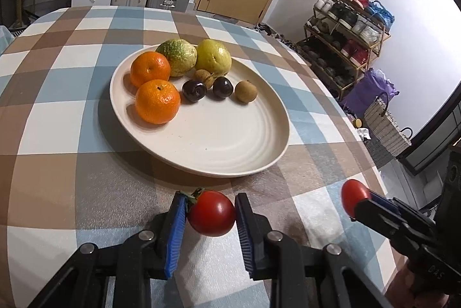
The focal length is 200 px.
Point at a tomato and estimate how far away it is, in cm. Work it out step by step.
Location: (213, 214)
Opposite edges: (195, 202), (231, 228)
Apparent size = √((231 - 195)² + (228 - 202)²) = 44 px
True size ≈ 2.8 cm
Distance = focal length · true size / apparent size = 200 · 2.8 / 44 = 12.7 cm
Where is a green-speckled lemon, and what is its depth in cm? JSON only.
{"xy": [180, 53], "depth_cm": 22.1}
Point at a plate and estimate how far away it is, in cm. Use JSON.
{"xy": [213, 137], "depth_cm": 21.8}
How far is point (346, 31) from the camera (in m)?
1.242
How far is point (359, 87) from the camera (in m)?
1.186
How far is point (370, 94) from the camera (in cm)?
107.5
